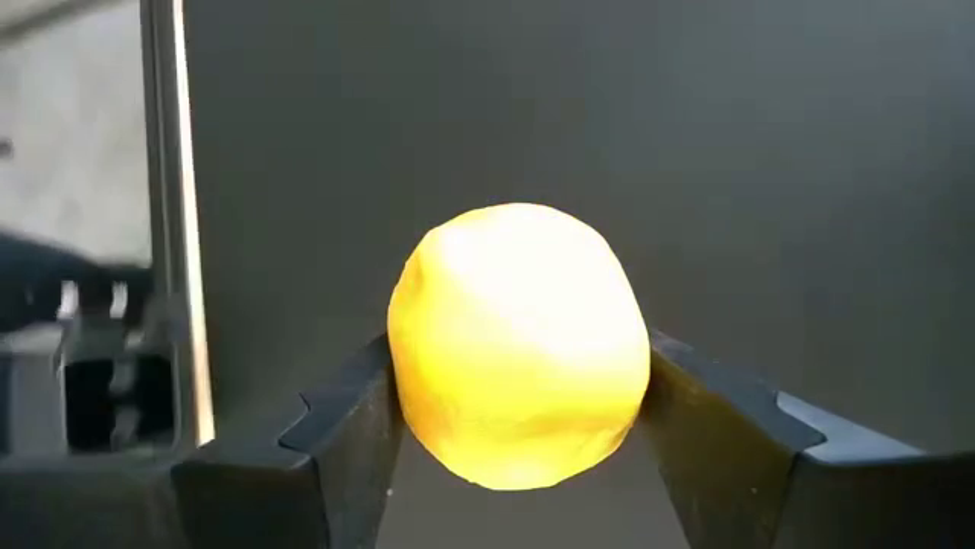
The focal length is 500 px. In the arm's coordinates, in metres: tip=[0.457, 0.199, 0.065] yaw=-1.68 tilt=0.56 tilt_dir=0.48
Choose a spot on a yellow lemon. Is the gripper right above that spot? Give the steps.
Yellow lemon: at (518, 343)
Where the gripper would land: (534, 359)
Gap right in the image ≈ 0.006 m, after correcting for the viewing angle (in raw pixels, the point is left of the landing spot)
Gap up in the image ≈ 0.005 m
Image right, in the arm's axes = (cos(yaw), sin(yaw)) = (cos(-1.68), sin(-1.68)) = (-0.109, -0.994)
Image up, in the arm's axes = (-sin(yaw), cos(yaw)) = (0.994, -0.109)
Move = gap right × image right + gap up × image up = 0.006 × (-0.109, -0.994) + 0.005 × (0.994, -0.109) = (0.004, -0.007) m
Target = tip + move = (0.457, 0.199) + (0.004, -0.007) = (0.461, 0.192) m
Distance to move = √(0.004² + (-0.007)²) = 0.008 m
Lined up (within 0.02 m)? 0.008 < 0.02, so yes
